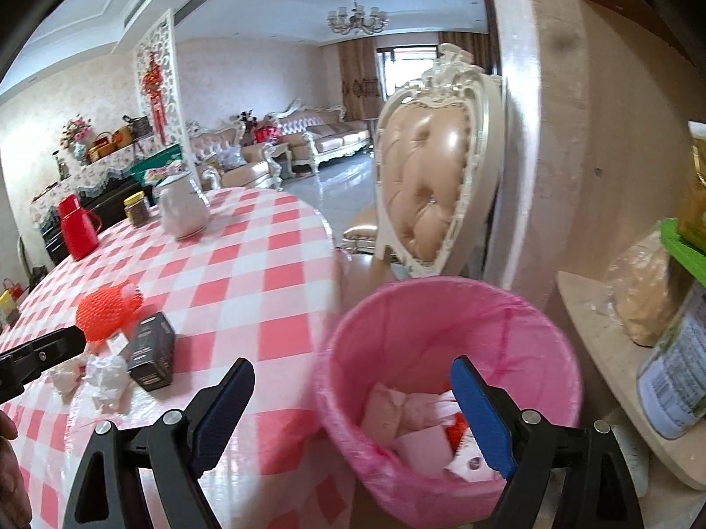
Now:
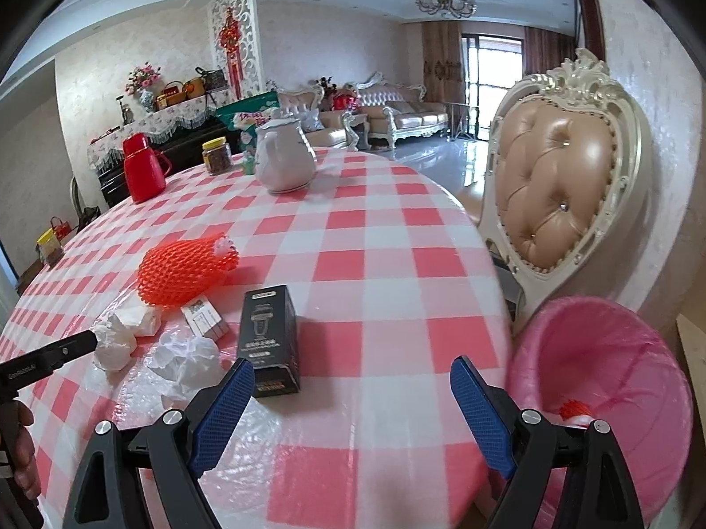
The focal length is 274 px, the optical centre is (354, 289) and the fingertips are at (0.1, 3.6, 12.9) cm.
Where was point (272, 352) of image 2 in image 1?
[146, 354]
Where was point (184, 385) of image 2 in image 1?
[103, 387]
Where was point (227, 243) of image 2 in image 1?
[133, 287]
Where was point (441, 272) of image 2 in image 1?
[284, 283]
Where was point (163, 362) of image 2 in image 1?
[91, 373]
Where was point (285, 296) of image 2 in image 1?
[160, 319]
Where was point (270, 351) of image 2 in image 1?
[145, 354]
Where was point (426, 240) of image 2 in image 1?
[280, 259]
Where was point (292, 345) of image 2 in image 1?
[163, 351]
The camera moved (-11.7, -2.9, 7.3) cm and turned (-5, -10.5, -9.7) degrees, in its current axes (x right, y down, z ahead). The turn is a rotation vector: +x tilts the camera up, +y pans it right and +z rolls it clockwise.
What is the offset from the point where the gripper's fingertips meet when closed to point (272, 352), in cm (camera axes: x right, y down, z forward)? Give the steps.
In image 1: (146, 354)
Lens distortion: too large to triangulate
Depth ≈ 17.7 cm
Right of the camera ≈ -5.6 cm
Down from the camera ≈ 4.3 cm
Offset = (right, down, depth) − fingertips = (-5.6, 4.3, 17.7) − (0.1, 3.6, 12.9) = (-5.7, 0.7, 4.8) cm
Between the fingers? no
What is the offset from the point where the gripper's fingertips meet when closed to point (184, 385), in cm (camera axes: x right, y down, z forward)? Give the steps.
In image 1: (103, 387)
Lens distortion: too large to triangulate
Depth ≈ 16.8 cm
Right of the camera ≈ -12.8 cm
Down from the camera ≈ 7.3 cm
Offset = (right, down, depth) − fingertips = (-12.8, 7.3, 16.8) − (0.1, 3.6, 12.9) = (-12.9, 3.7, 3.9) cm
Between the fingers? no
